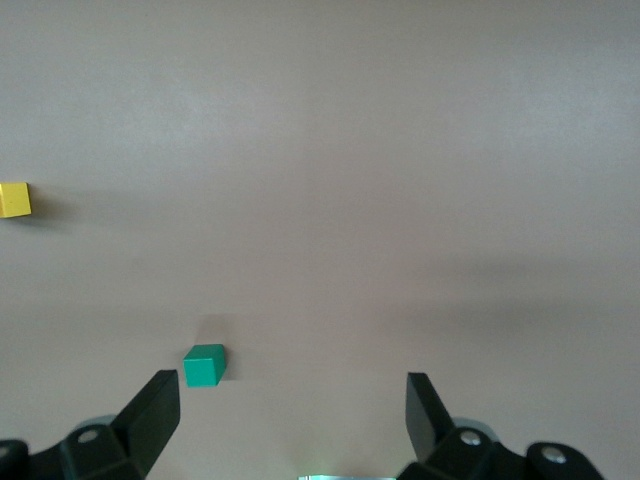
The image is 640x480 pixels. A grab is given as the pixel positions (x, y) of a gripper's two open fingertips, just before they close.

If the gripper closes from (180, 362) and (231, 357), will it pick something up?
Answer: Yes

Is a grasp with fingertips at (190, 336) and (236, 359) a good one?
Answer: No

